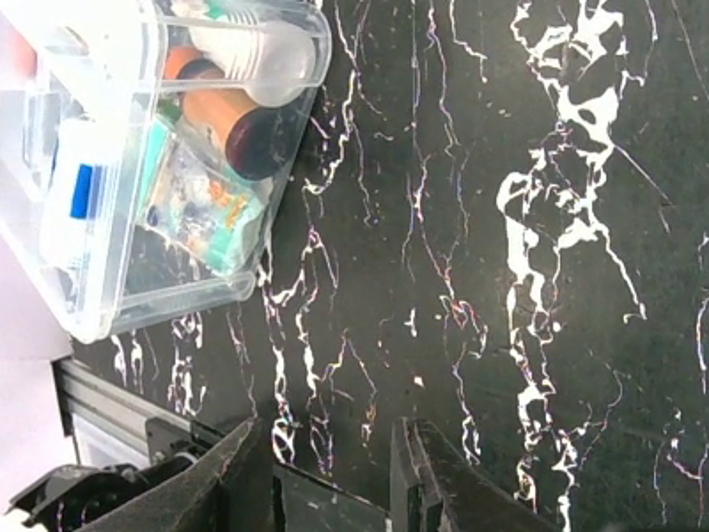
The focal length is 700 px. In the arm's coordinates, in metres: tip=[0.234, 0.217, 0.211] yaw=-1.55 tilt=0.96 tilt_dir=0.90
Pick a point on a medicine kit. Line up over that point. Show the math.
Medicine kit: at (151, 73)
Where the gripper would land: (700, 288)
Gap right in the picture ≈ -0.206 m
Gap up in the picture ≈ 0.080 m
Picture right, in the arm's axes = (cos(yaw), sin(yaw)) = (cos(-1.55), sin(-1.55)) = (0.021, -1.000)
Picture up, in the arm's axes = (-sin(yaw), cos(yaw)) = (1.000, 0.021)
Move = gap right × picture right + gap up × picture up = -0.206 × (0.021, -1.000) + 0.080 × (1.000, 0.021) = (0.076, 0.208) m
Goal = tip + move = (0.234, 0.217) + (0.076, 0.208) = (0.310, 0.425) m
Distance to move = √(0.076² + 0.208²) = 0.221 m
Lined up before moving (within 0.02 m)? 0.221 ≥ 0.02, so no
